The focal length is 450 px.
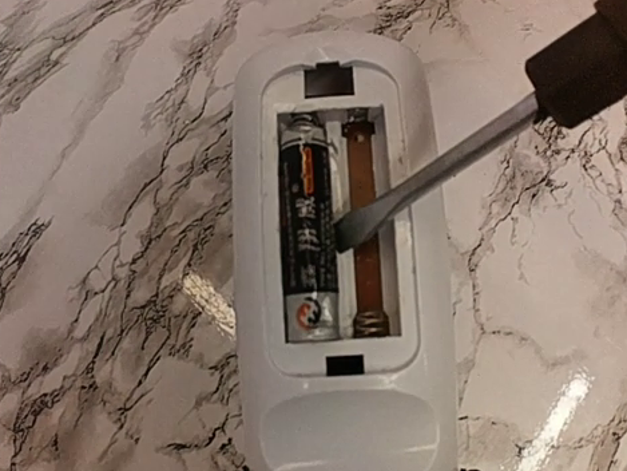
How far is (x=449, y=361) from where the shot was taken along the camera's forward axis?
0.270ft

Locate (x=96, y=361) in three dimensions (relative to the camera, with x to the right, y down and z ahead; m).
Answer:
(-0.101, 0.057, 0.188)

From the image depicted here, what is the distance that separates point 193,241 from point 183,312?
3.4 centimetres

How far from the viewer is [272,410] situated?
0.078 metres

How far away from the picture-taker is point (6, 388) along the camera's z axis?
182 mm

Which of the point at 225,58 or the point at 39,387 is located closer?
the point at 39,387

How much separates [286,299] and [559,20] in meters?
0.315

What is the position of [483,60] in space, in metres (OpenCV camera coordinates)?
(0.103, -0.110, 0.253)

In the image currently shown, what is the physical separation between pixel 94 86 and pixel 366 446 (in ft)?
0.876

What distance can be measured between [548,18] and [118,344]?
1.128ft

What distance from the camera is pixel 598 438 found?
16.6cm

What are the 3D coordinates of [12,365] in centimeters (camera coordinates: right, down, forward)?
(-15.3, 6.2, 18.7)

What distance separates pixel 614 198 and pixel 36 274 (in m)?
0.315

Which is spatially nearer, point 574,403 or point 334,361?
point 334,361

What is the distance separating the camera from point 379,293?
0.082 metres

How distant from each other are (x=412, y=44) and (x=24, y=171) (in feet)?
0.807

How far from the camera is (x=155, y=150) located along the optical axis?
23.1 cm

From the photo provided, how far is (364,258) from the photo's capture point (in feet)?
0.275

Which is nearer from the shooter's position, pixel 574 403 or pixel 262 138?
pixel 262 138

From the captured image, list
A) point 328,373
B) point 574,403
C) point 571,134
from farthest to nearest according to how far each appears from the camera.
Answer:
1. point 571,134
2. point 574,403
3. point 328,373

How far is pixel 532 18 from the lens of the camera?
0.894 ft

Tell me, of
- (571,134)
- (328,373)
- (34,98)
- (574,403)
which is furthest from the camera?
(34,98)

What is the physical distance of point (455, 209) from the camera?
213 millimetres
